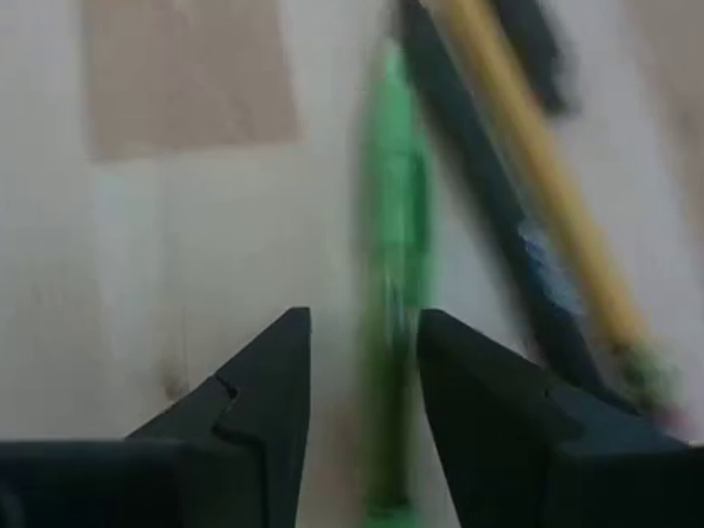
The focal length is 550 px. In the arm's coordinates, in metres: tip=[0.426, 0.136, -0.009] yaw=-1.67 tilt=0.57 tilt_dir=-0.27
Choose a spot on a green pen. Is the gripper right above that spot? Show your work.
Green pen: at (395, 232)
Going straight down, the gripper lands at: (366, 330)
Error right in the picture ≈ 0.006 m
Error up in the picture ≈ 0.020 m
Picture right, in the arm's axes = (cos(yaw), sin(yaw)) = (cos(-1.67), sin(-1.67)) = (-0.099, -0.995)
Picture up, in the arm's axes = (-sin(yaw), cos(yaw)) = (0.995, -0.099)
Move = error right · picture right + error up · picture up = 0.006 · (-0.099, -0.995) + 0.020 · (0.995, -0.099) = (0.019, -0.008) m
Goal = tip + move = (0.426, 0.136) + (0.019, -0.008) = (0.445, 0.128) m
Distance to move = √(0.019² + (-0.008)²) = 0.021 m
Lined up (within 0.02 m)? 0.021 ≥ 0.02, so no
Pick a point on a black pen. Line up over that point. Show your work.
Black pen: at (498, 224)
Going straight down, the gripper lands at: (366, 330)
Error right in the picture ≈ 0.029 m
Error up in the picture ≈ 0.023 m
Picture right, in the arm's axes = (cos(yaw), sin(yaw)) = (cos(-1.67), sin(-1.67)) = (-0.099, -0.995)
Picture up, in the arm's axes = (-sin(yaw), cos(yaw)) = (0.995, -0.099)
Move = error right · picture right + error up · picture up = 0.029 · (-0.099, -0.995) + 0.023 · (0.995, -0.099) = (0.020, -0.031) m
Goal = tip + move = (0.426, 0.136) + (0.020, -0.031) = (0.446, 0.105) m
Distance to move = √(0.020² + (-0.031)²) = 0.037 m
Lined up to begin with (within 0.02 m)? 0.037 ≥ 0.02, so no
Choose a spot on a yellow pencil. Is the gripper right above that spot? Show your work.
Yellow pencil: at (533, 148)
Going straight down, the gripper lands at: (366, 330)
Error right in the picture ≈ 0.039 m
Error up in the picture ≈ 0.041 m
Picture right, in the arm's axes = (cos(yaw), sin(yaw)) = (cos(-1.67), sin(-1.67)) = (-0.099, -0.995)
Picture up, in the arm's axes = (-sin(yaw), cos(yaw)) = (0.995, -0.099)
Move = error right · picture right + error up · picture up = 0.039 · (-0.099, -0.995) + 0.041 · (0.995, -0.099) = (0.037, -0.043) m
Goal = tip + move = (0.426, 0.136) + (0.037, -0.043) = (0.463, 0.093) m
Distance to move = √(0.037² + (-0.043)²) = 0.057 m
Lined up (within 0.02 m)? 0.057 ≥ 0.02, so no
